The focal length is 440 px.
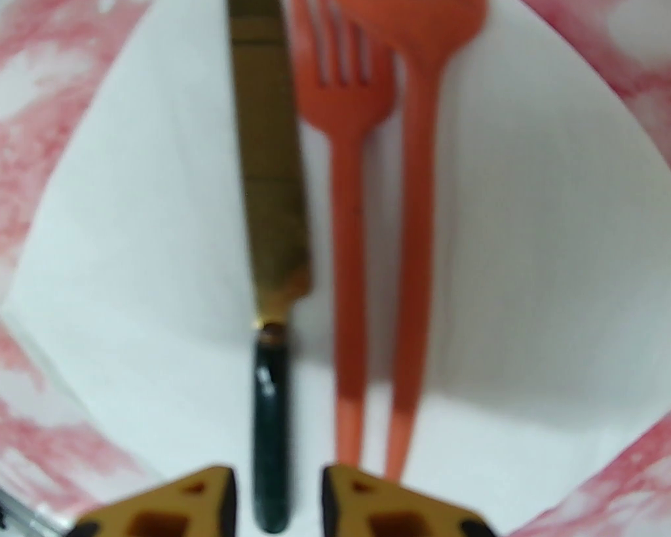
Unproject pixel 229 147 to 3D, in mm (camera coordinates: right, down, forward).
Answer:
(-26, -31, 106)

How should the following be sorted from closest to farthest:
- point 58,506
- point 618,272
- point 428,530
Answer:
point 428,530 < point 618,272 < point 58,506

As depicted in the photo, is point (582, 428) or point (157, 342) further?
point (157, 342)

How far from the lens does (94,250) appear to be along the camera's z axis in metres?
0.125

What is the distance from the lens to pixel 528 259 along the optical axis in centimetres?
9.9

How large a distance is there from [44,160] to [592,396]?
190mm

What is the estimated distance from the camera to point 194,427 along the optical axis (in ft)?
0.453

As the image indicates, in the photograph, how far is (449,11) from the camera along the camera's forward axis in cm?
7.5

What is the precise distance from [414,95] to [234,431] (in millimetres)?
114

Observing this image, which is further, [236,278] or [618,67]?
[236,278]

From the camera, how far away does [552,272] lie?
99mm

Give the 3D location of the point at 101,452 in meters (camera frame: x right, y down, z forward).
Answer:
(-0.101, 0.083, 0.160)

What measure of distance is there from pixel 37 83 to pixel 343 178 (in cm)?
11.2

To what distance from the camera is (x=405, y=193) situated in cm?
9.7

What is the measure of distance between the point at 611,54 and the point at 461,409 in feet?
0.341

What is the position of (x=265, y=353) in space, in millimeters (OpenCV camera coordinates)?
(-18, 23, 114)

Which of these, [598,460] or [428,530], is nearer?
[428,530]

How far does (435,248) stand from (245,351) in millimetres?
61

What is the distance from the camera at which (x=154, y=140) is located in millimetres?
110

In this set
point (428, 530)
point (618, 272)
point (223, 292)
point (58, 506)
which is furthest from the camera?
point (58, 506)

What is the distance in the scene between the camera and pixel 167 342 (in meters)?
0.129

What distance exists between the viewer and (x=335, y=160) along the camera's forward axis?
9.9 centimetres

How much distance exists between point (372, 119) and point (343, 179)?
0.052 feet
